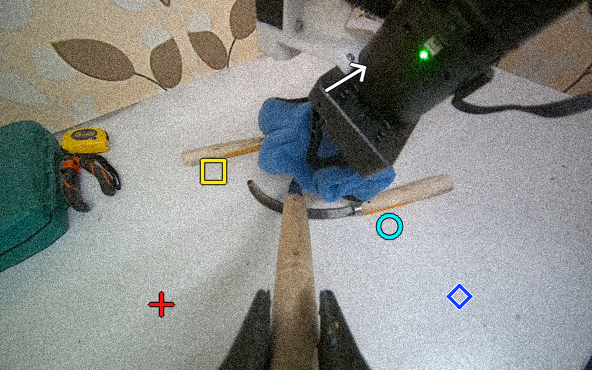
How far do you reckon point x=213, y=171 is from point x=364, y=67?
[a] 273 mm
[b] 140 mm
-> [a]
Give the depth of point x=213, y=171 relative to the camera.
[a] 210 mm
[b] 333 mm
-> [b]
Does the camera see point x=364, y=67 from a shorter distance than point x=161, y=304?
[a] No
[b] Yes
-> [b]
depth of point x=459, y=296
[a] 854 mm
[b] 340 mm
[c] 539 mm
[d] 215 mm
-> [d]
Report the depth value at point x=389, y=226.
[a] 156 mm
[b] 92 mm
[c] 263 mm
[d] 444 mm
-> [c]
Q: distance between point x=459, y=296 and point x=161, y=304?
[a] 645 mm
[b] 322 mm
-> [b]
